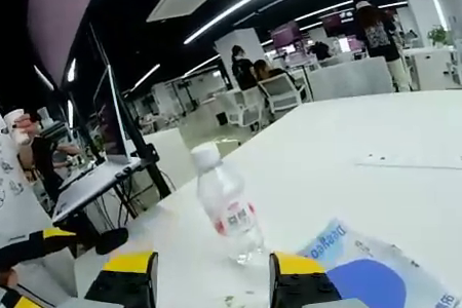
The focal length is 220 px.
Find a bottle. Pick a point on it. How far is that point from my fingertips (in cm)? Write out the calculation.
Where the fingertips would meet: at (229, 247), depth: about 12.8 cm
Bottle: at (220, 186), depth: about 24.9 cm
Forward = object depth - fingertip depth = 24.9 - 12.8 = 12.1 cm
Right of the fingertips: about -0.1 cm
Down from the fingertips: about -2.4 cm
Straight-line distance = sqrt(forward^2 + right^2 + down^2) = sqrt(12.1^2 + (-0.1)^2 + (-2.4)^2) = 12.3 cm
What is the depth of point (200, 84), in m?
5.279
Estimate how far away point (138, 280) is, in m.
0.071
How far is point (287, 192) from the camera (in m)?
0.407
